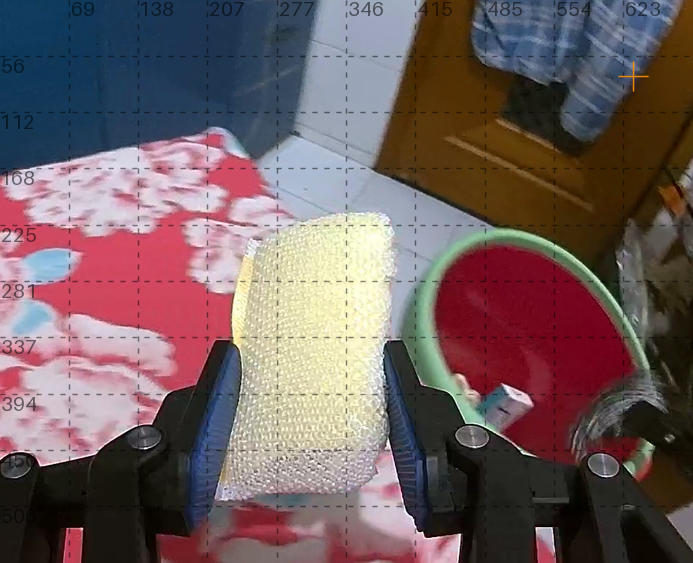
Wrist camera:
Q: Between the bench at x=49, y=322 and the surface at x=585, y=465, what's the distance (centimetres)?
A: Around 25.5 cm
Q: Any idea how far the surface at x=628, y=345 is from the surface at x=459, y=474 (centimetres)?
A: Around 38.1 cm
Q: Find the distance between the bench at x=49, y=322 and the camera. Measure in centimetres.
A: Around 21.1 cm
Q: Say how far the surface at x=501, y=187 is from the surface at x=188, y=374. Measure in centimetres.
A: Around 119.6 cm
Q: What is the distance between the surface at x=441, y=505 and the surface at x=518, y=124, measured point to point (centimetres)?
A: Around 121.7 cm
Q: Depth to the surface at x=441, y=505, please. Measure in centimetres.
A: Around 7.0 cm
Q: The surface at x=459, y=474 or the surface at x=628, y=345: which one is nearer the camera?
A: The surface at x=459, y=474
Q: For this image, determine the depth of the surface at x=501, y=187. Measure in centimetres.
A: Around 123.4 cm
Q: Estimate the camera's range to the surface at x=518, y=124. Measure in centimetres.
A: Around 109.9 cm
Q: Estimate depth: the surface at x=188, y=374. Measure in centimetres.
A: Around 21.8 cm
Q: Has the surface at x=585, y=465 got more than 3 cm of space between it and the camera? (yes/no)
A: Yes
